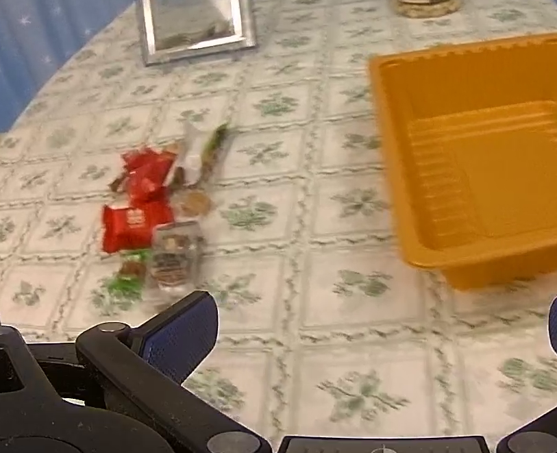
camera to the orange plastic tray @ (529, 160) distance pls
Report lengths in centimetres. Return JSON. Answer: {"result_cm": 40.6}
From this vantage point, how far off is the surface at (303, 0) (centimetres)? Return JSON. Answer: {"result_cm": 82.2}
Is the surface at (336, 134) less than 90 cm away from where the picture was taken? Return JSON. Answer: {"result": true}
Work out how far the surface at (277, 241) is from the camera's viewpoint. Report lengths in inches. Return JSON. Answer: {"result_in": 16.2}
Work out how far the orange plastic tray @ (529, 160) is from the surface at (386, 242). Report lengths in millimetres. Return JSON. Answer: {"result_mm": 154}
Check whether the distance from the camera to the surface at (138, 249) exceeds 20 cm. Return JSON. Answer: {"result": true}
